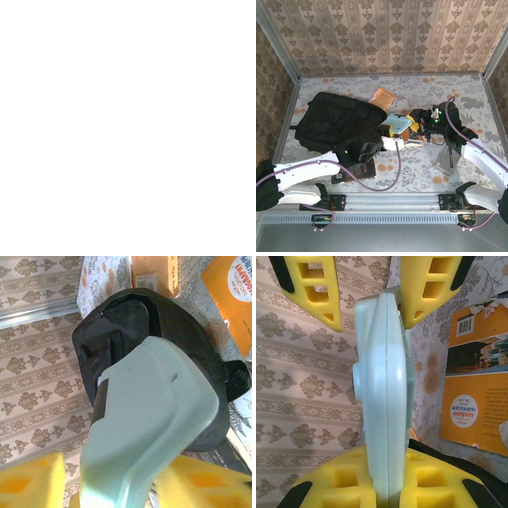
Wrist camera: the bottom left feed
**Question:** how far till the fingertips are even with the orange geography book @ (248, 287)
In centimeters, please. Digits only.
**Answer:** 16.0

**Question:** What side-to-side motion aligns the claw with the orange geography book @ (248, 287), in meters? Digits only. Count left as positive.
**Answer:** -0.145

